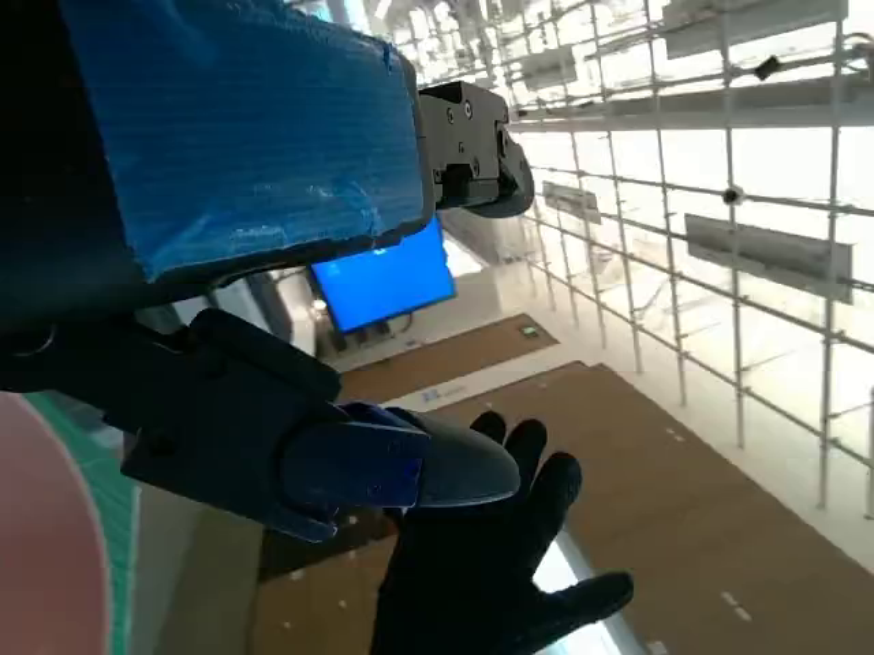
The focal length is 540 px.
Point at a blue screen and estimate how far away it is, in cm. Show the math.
Location: (389, 280)
Endpoints: (327, 304), (447, 255)
Apparent size = √((447 − 327)² + (304 − 255)²) = 130 px
Real size ≈ 33.0 cm
Depth = focal length × real size / apparent size = 540 × 33.0 / 130 = 137.1 cm
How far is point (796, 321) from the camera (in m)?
2.54
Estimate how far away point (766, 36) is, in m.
2.16
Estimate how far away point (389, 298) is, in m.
1.39
